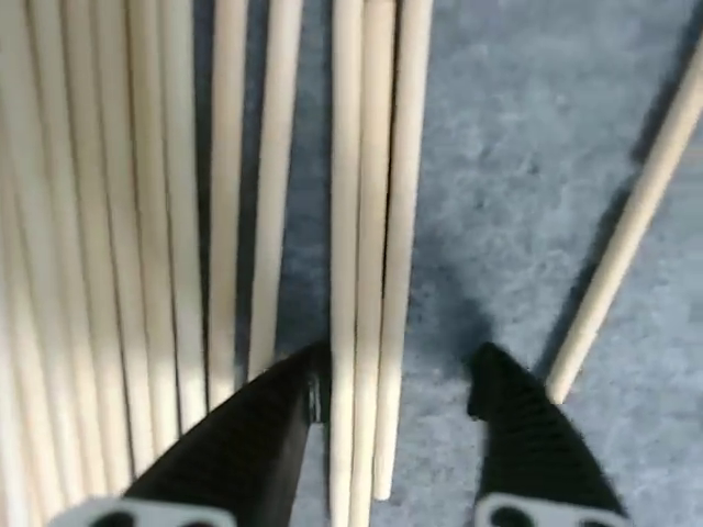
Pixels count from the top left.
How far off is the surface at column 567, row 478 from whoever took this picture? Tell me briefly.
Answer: 8.0 cm.
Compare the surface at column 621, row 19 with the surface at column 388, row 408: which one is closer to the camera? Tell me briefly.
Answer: It's the surface at column 621, row 19.
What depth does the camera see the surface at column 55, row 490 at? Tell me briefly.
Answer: Roughly 12.5 cm from the viewpoint.
